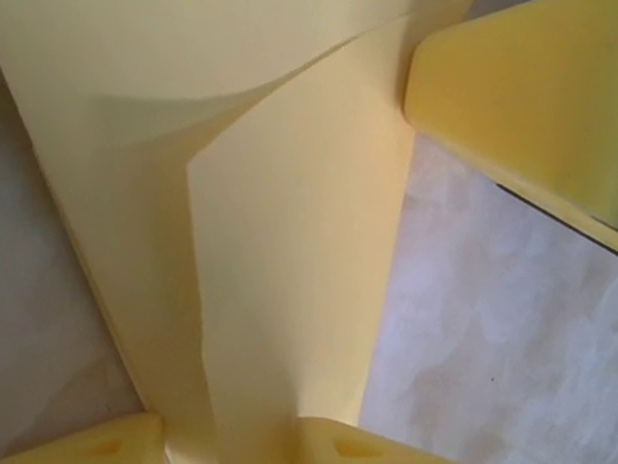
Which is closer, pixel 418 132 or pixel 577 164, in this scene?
pixel 577 164

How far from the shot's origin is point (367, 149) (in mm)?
113

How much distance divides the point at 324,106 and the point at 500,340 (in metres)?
0.10

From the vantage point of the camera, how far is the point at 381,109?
0.11m

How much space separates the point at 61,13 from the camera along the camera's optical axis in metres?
0.07

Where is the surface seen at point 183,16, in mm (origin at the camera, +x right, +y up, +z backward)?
(-16, 28, -79)

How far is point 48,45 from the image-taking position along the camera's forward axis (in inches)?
2.64

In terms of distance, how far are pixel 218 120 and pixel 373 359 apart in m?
0.07

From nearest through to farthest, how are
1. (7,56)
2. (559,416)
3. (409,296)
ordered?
(7,56) < (409,296) < (559,416)

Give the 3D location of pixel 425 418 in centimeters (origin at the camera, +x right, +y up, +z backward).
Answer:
(2.7, -4.4, -15.5)

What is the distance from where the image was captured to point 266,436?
0.11m

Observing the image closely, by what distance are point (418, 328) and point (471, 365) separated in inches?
1.26

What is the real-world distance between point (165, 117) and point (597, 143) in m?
0.05

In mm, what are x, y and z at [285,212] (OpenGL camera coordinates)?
(-4, 3, -102)

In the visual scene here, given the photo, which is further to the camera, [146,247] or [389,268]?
[389,268]

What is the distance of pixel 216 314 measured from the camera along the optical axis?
95mm

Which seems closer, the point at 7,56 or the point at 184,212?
the point at 7,56

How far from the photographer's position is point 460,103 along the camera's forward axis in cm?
10.1

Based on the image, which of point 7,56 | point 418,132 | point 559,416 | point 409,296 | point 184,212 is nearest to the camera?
point 7,56

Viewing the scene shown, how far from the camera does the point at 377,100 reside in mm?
111

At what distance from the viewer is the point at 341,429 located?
8.6 cm

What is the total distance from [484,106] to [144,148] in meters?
0.05

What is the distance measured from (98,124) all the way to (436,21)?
71 millimetres
